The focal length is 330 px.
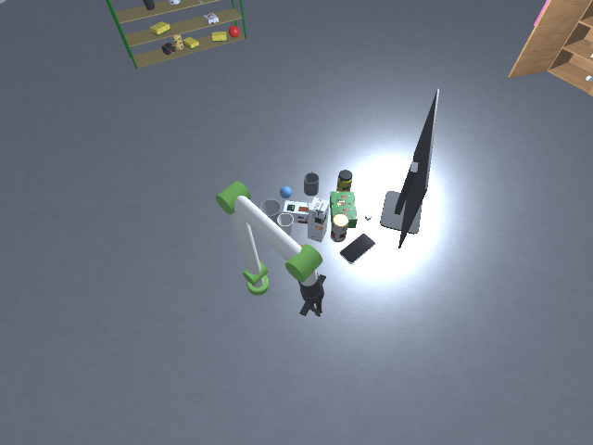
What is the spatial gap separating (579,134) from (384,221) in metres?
1.293

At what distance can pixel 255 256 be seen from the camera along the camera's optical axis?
1.105 metres

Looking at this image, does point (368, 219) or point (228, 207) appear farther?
point (368, 219)

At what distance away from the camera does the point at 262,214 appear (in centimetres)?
85.0

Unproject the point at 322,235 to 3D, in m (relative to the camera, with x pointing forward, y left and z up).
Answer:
(1.399, -0.111, -0.053)

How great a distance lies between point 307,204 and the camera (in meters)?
1.461

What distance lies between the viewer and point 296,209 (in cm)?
144.6

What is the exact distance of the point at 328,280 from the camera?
52.05 inches

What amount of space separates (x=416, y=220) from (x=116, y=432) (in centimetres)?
135.2

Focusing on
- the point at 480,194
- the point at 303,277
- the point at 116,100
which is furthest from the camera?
the point at 116,100

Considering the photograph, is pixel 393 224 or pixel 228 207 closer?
pixel 228 207

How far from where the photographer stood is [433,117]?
1.221 m

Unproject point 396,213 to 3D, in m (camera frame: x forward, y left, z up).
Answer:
(1.496, -0.448, 0.040)

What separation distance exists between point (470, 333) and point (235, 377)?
0.841 meters

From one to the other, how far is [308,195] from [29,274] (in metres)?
1.214

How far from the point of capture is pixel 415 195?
3.830 feet

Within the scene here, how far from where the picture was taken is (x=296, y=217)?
1456mm
